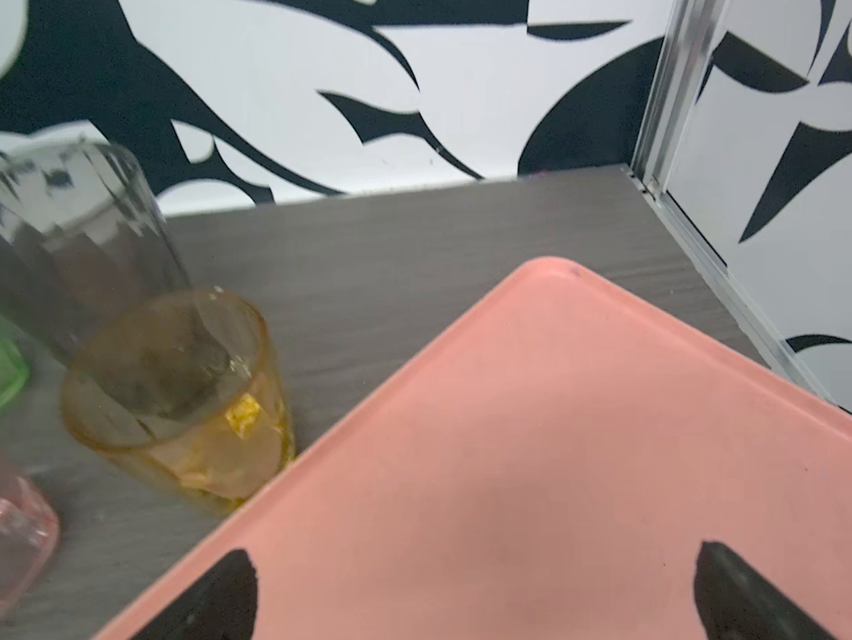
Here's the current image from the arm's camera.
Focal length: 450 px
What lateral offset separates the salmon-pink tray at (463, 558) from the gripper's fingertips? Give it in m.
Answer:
0.006 meters to the left
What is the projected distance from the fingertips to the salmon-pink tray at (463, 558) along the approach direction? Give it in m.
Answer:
Roughly 0.094 meters
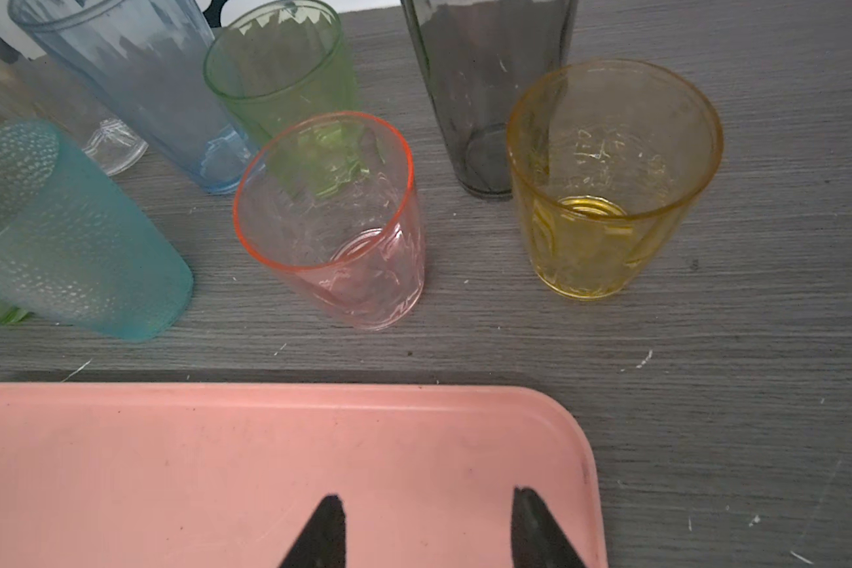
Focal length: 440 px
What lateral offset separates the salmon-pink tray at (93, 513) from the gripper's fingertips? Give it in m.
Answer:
0.177 meters to the left
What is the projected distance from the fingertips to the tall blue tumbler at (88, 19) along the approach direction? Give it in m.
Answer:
Roughly 0.178 meters
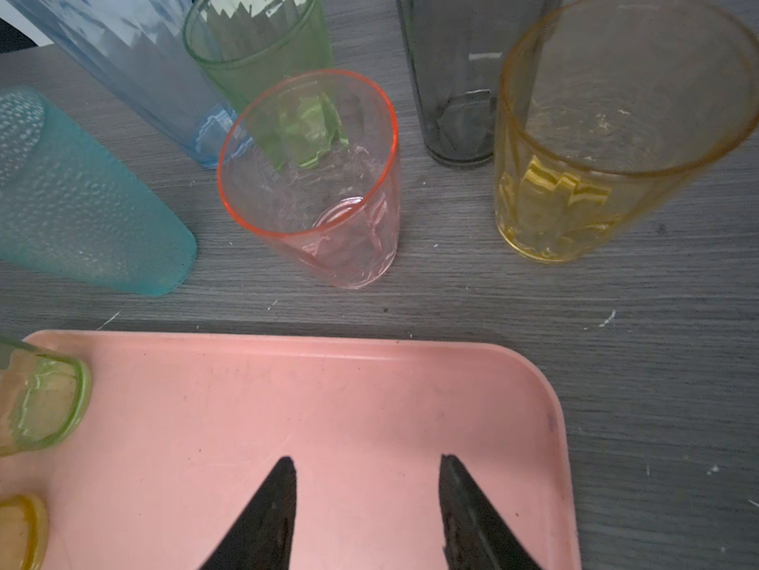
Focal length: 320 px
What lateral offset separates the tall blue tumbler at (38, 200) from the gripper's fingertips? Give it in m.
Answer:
0.150 meters to the left
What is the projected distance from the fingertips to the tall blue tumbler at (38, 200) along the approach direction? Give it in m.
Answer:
Roughly 0.087 meters
